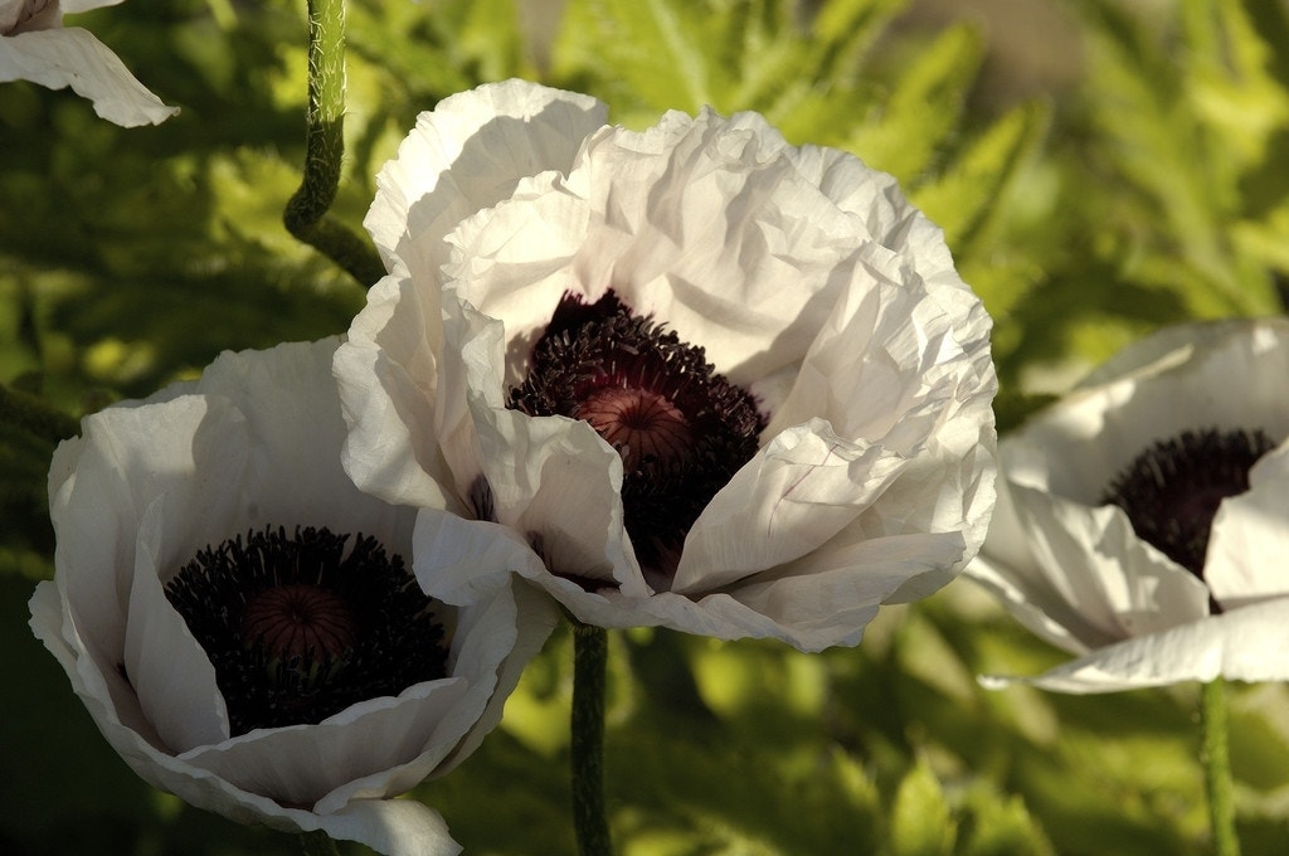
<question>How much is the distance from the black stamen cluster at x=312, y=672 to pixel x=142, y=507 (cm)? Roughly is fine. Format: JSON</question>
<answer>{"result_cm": 4}</answer>
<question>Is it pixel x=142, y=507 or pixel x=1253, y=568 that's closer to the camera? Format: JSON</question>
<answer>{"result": "pixel x=142, y=507"}</answer>
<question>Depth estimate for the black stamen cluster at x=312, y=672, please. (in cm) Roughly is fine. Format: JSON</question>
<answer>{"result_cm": 44}</answer>
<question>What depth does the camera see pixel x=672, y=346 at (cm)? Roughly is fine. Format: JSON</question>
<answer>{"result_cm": 46}</answer>
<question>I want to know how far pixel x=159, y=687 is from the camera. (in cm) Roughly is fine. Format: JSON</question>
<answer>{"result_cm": 40}</answer>
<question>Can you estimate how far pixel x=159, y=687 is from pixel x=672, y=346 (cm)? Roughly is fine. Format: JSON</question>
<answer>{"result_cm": 12}</answer>
